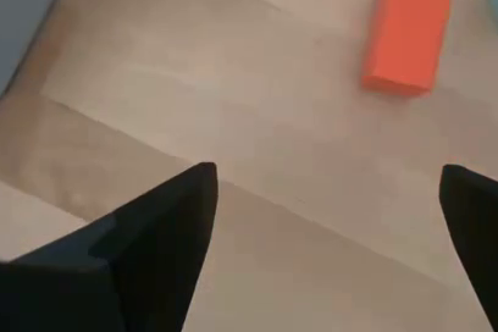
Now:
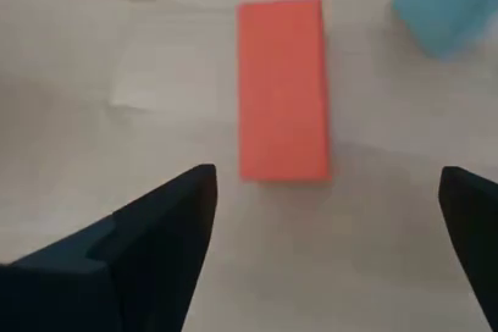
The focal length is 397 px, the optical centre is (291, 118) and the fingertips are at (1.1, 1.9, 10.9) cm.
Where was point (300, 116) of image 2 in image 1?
[420, 46]
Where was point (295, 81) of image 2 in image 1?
[424, 20]
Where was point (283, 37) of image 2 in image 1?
out of view
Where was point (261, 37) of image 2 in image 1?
out of view
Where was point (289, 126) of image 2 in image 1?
[410, 50]
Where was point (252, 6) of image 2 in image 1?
out of view
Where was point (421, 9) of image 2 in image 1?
out of view
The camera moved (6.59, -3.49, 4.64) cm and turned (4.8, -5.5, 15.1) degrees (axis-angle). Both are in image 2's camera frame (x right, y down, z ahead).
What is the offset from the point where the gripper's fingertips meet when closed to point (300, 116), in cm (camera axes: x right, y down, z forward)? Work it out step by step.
Match in image 1: (420, 46)
Lens distortion: small
With the camera's turn undone = (420, 46) rotated by (-4.8, 5.5, -15.1) degrees = (441, 41)
Disparity in x = 441 − 300 = 141 px
Pixels from centre = 441 − 291 = 150 px
Depth = (focal length × move right − pixels from centre × move ahead) / disparity = (397 × 6.59 − 150 × 4.64) / 141 = (2616.23 − 696) / 141 = 1920.23 / 141 = 13.6 cm
Right of the camera = (x − centre x) × depth / focal length = (300 − 291) × 13.6 / 397 = 0.3 cm
Down from the camera = (y − centre y) × depth / focal length = (116 − 118) × 13.6 / 397 = -0.1 cm
From the fingertips = (right, down, depth) − fingertips = (0.3, -0.1, 13.6) − (1.1, 1.9, 10.9) = (-0.8, -2.0, 2.7) cm
Between the fingers? no
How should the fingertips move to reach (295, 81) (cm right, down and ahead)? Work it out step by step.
Match in image 1: (424, 20)
Lens distortion: small
With the camera's turn undone = (424, 20) rotated by (-4.8, 5.5, -15.1) degrees = (438, 15)
Disparity in x = 438 − 295 = 143 px
Pixels from centre = 438 − 291 = 147 px
Depth = (focal length × move right − pixels from centre × move ahead) / disparity = (397 × 6.59 − 147 × 4.64) / 143 = (2616.23 − 682.08) / 143 = 1934.15 / 143 = 13.5 cm
Right of the camera = (x − centre x) × depth / focal length = (295 − 291) × 13.5 / 397 = 0.1 cm
Down from the camera = (y − centre y) × depth / focal length = (81 − 118) × 13.5 / 397 = -1.3 cm
From the fingertips = (right, down, depth) − fingertips = (0.1, -1.3, 13.5) − (1.1, 1.9, 10.9) = (-1.0, -3.2, 2.6) cm
Between the fingers? no
